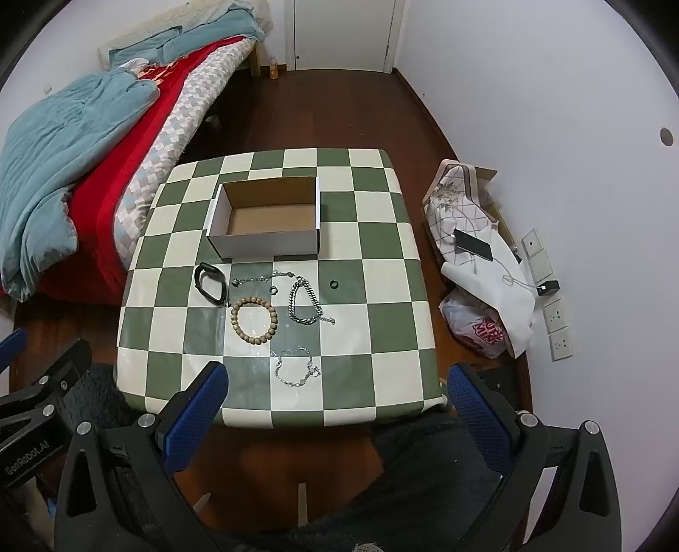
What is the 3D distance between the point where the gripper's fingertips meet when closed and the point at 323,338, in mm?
273

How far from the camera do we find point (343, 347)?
39.4 centimetres

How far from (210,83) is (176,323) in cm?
109.2

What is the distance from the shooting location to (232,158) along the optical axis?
0.551 meters

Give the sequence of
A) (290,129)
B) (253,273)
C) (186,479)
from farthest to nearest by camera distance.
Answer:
(290,129) > (186,479) > (253,273)

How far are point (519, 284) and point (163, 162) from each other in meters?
1.138

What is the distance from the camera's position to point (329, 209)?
1.625 feet

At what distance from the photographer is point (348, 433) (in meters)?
0.724

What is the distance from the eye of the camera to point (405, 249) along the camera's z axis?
1.543ft

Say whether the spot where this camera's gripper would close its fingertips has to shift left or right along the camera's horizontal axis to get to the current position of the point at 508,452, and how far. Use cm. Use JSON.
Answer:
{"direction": "right", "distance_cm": 5.0}

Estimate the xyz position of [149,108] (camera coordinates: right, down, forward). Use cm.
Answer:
(-70.8, -67.9, 61.3)

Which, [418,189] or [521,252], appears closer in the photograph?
[521,252]

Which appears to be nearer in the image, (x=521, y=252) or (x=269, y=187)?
(x=269, y=187)

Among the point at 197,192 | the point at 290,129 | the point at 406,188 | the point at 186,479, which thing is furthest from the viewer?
the point at 290,129

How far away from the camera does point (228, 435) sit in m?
0.691

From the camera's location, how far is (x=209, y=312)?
401 mm

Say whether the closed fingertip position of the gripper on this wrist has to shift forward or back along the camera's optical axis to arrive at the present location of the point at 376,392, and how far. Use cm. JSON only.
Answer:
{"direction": "forward", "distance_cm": 23.9}

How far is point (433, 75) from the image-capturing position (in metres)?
1.161

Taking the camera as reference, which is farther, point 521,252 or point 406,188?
point 406,188

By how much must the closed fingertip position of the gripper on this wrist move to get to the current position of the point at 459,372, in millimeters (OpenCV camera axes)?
(49, -2, -33)

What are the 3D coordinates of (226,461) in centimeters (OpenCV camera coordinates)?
(-35.7, 55.5, 65.3)

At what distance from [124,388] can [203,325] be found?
0.209 m

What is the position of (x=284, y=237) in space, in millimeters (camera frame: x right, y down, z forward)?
(-84, -80, 401)

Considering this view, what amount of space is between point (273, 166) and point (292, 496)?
0.937 m

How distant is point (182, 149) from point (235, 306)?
2.046 ft

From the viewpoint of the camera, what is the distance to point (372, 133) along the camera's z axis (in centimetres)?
131.6

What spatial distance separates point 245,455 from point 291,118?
5.613 feet
